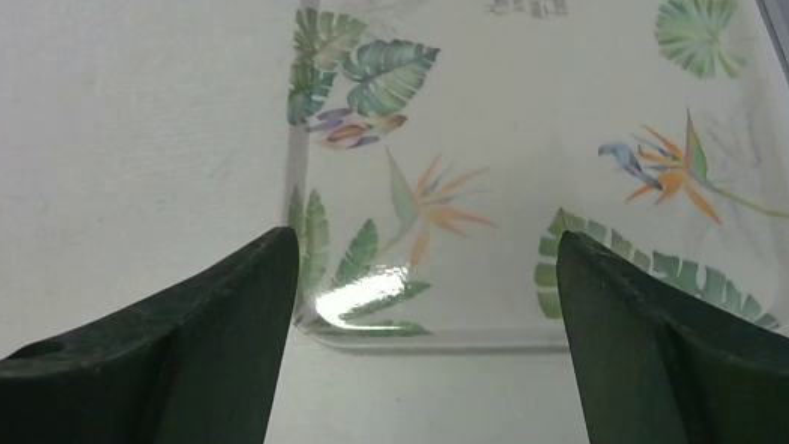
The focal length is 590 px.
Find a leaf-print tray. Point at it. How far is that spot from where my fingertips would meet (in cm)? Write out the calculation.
Where the fingertips would meet: pixel (426, 241), depth ≈ 14.9 cm
Leaf-print tray: pixel (534, 41), depth ≈ 40.2 cm
Forward = object depth − fingertip depth = 40.2 − 14.9 = 25.3 cm
Right of the fingertips ≈ 6.8 cm
Down from the fingertips ≈ -10.4 cm
Total distance = √(forward² + right² + down²) = √(25.3² + 6.8² + (-10.4)²) = 28.2 cm
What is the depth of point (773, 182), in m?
0.366
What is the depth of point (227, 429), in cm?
9.9
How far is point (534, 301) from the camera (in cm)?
33.8
